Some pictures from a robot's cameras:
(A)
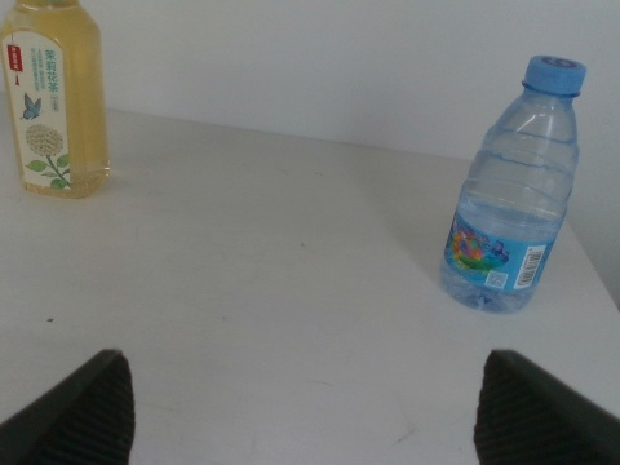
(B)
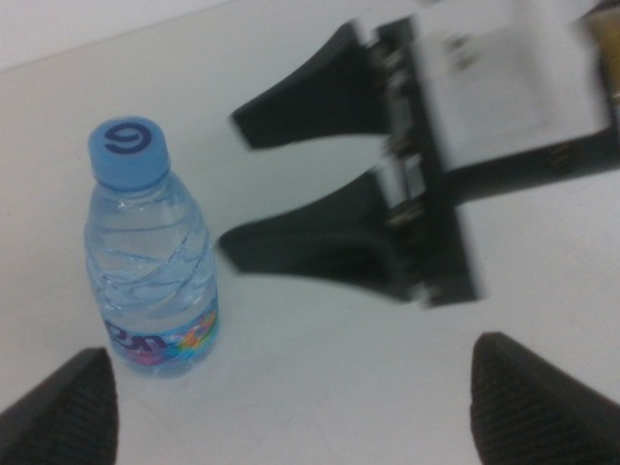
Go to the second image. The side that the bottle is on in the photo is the left.
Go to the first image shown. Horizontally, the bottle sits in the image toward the right.
